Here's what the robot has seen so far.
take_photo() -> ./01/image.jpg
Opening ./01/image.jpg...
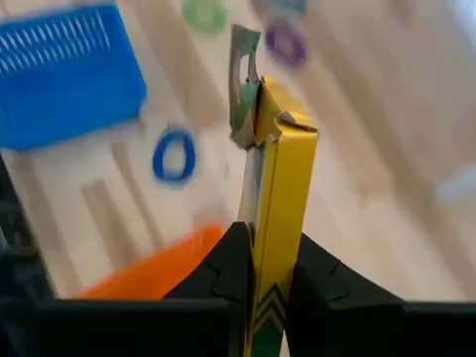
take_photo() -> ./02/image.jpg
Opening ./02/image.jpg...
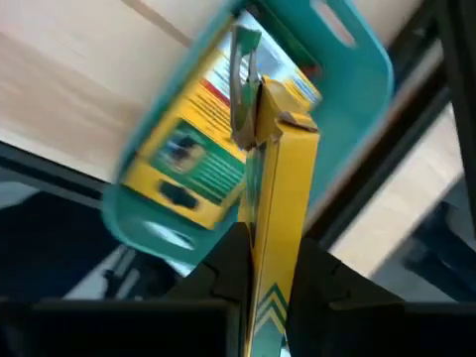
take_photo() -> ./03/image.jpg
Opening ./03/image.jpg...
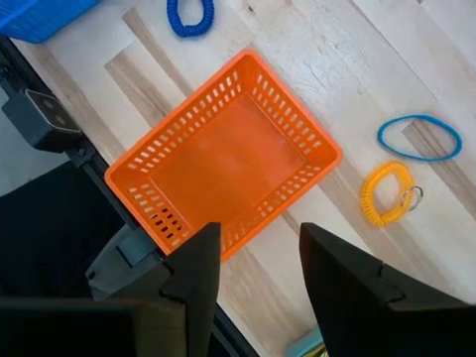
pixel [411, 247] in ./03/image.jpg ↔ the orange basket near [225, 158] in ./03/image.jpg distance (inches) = 7
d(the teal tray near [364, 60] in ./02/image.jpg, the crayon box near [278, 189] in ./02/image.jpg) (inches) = 6
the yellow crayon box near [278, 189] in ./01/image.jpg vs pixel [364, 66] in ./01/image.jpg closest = yellow crayon box near [278, 189] in ./01/image.jpg
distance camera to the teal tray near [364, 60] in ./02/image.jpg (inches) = 7
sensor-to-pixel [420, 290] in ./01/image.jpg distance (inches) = 14
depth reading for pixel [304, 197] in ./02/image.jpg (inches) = 3
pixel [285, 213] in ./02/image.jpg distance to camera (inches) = 3
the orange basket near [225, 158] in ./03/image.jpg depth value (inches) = 12
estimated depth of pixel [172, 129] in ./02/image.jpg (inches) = 7
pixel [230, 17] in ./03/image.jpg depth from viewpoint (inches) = 12
